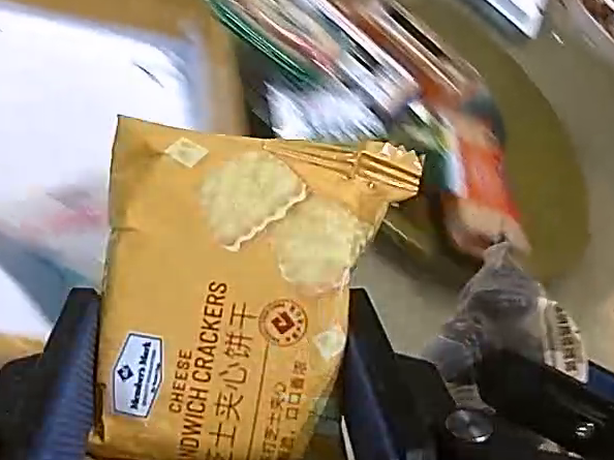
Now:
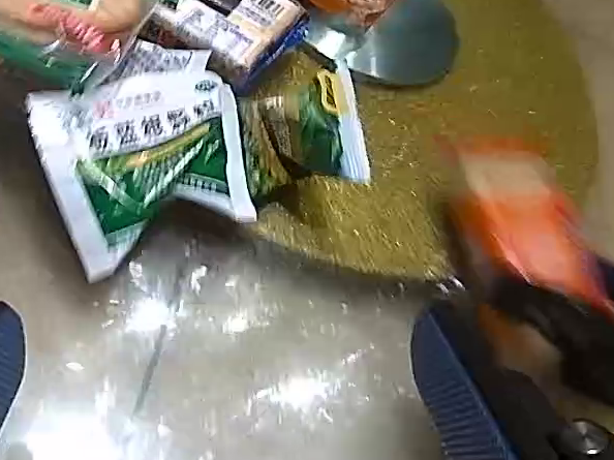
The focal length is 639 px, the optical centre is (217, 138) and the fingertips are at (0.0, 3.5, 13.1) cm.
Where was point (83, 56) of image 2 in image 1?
[309, 68]
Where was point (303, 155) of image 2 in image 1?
[425, 174]
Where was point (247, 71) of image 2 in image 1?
[387, 113]
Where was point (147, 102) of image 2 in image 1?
[339, 113]
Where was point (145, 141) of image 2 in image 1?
[340, 137]
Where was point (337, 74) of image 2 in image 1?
[447, 129]
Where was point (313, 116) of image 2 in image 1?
[437, 150]
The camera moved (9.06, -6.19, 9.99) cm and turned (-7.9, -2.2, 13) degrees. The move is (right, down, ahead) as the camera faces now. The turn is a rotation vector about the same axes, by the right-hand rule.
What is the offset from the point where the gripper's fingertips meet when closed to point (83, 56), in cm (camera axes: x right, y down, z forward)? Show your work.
In image 1: (309, 68)
Lens distortion: small
With the camera's turn undone = (309, 68) rotated by (7.9, 2.2, -13) degrees = (308, -46)
Parallax in x = 308 − 83 = 225 px
Pixels from centre = 308 − 217 = 91 px
Depth = (focal length × move right − pixels from centre × move ahead) / parallax = (639 × 9.06 − 91 × 9.99) / 225 = (5789.34 − 909.09) / 225 = 4880.25 / 225 = 21.7 cm
Right of the camera ≈ -4.7 cm
Down from the camera ≈ -2.9 cm
Offset = (right, down, depth) − fingertips = (-4.7, -2.9, 21.7) − (0.0, 3.5, 13.1) = (-4.7, -6.4, 8.6) cm
Between the fingers? no
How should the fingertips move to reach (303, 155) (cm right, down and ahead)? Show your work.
In image 1: (425, 174)
Lens distortion: too large to triangulate
Estimated depth ≈ 23.9 cm
Right of the camera = (x − centre x) × depth / focal length = (303 − 217) × 23.9 / 639 = 3.2 cm
Down from the camera = (y − centre y) × depth / focal length = (155 − 138) × 23.9 / 639 = 0.6 cm
Offset = (right, down, depth) − fingertips = (3.2, 0.6, 23.9) − (0.0, 3.5, 13.1) = (3.2, -2.9, 10.8) cm
Between the fingers? no
